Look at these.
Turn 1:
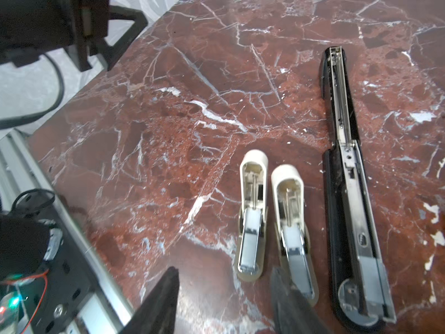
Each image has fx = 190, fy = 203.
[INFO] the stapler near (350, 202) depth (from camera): 6.2 inches.
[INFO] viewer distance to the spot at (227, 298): 7.0 inches.
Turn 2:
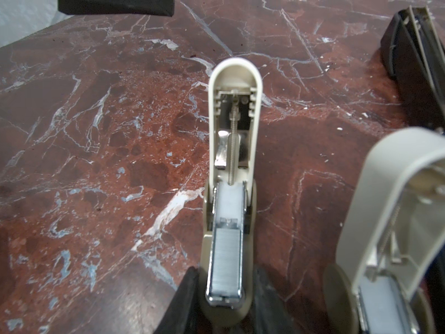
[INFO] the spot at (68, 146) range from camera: 6.4 inches.
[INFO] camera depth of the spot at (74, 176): 5.7 inches.
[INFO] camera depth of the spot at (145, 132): 6.4 inches.
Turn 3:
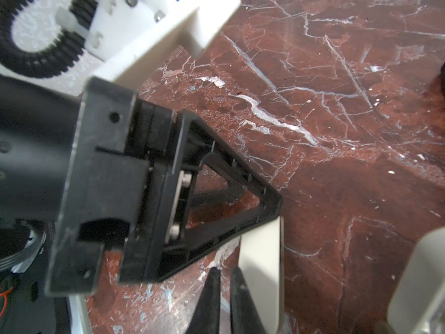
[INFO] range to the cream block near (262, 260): 4.2 inches.
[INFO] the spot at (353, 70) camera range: 8.3 inches.
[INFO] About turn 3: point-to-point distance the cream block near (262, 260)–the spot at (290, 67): 8.8 inches.
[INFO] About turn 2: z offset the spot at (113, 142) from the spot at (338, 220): 2.0 inches.
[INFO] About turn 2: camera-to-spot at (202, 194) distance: 5.0 inches.
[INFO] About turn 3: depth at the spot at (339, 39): 9.7 inches.
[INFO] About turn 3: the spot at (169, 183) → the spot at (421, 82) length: 9.8 inches.
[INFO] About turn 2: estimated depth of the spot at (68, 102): 7.7 inches.
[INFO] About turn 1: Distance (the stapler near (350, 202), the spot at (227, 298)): 5.4 inches.
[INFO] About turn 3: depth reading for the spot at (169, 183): 2.7 inches.
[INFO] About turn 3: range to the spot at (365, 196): 5.5 inches.
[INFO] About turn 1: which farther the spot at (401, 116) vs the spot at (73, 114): The spot at (73, 114).
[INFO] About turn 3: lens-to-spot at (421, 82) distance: 7.1 inches.
